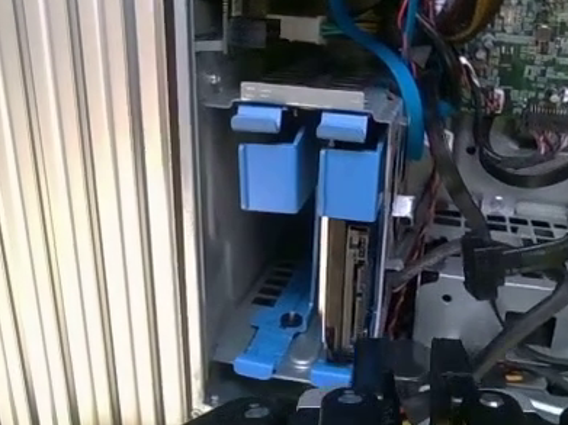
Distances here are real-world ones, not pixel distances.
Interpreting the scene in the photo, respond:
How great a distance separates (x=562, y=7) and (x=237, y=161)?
0.609 ft

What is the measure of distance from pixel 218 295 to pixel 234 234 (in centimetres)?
2.8

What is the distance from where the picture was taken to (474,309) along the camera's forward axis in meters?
0.269

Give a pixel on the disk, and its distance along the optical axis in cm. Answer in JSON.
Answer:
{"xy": [356, 283], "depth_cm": 22.4}

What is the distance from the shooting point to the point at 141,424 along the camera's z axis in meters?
0.502

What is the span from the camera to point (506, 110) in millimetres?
305

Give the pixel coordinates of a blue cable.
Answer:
[391,58]

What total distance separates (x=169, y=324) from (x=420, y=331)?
9.17 inches

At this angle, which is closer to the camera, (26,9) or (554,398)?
(554,398)

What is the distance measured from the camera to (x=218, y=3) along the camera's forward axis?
0.697ft

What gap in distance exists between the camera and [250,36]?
8.33 inches

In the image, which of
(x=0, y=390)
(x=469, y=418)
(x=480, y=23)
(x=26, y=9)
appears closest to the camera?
(x=469, y=418)

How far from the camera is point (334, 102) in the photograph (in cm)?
19.5

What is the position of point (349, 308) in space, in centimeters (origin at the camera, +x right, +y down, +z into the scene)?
(2.6, 3.8, 23.0)

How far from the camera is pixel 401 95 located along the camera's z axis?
230 mm

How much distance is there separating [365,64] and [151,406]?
35.8 centimetres

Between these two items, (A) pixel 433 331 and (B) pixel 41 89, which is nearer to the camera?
(A) pixel 433 331

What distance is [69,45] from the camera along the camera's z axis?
391mm

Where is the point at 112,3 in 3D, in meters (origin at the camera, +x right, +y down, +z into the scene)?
(-0.108, -0.133, 0.372)
